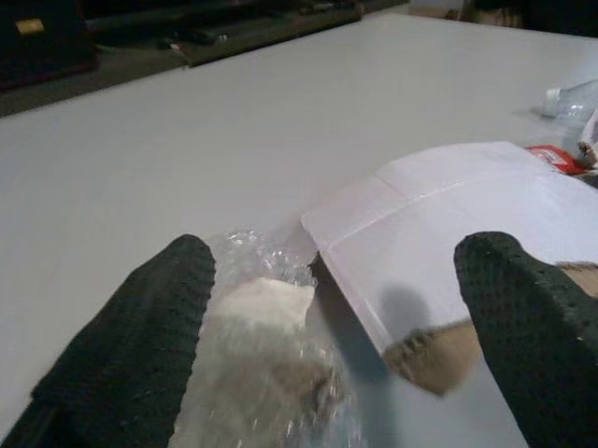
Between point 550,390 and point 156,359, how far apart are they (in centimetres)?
6.8

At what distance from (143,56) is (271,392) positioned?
103.6 centimetres

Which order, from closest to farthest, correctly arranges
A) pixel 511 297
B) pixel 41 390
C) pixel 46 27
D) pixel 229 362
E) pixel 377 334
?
pixel 41 390
pixel 511 297
pixel 229 362
pixel 377 334
pixel 46 27

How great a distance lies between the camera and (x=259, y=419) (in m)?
0.101

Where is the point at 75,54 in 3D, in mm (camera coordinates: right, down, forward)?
(-510, -381, 857)

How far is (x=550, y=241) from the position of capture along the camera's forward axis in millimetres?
165

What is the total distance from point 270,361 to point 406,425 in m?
0.080

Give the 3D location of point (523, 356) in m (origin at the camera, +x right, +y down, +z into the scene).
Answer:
(0.043, 0.026, 0.072)

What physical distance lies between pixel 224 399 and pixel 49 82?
98.4 centimetres

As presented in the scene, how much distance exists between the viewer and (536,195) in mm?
198

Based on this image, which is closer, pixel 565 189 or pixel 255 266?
pixel 255 266

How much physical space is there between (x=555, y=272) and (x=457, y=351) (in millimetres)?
62

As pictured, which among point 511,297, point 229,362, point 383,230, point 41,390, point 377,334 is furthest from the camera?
point 383,230

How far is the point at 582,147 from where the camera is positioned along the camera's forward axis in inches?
12.59

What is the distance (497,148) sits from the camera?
0.817 feet

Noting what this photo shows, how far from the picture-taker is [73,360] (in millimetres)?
58

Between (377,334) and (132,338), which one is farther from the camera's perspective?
(377,334)

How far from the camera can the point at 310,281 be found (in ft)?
0.557

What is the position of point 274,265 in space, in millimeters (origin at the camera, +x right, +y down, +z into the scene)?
(-11, 18, 160)

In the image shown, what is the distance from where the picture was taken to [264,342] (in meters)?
0.116

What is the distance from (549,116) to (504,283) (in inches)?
16.05

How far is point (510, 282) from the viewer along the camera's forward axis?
0.078m
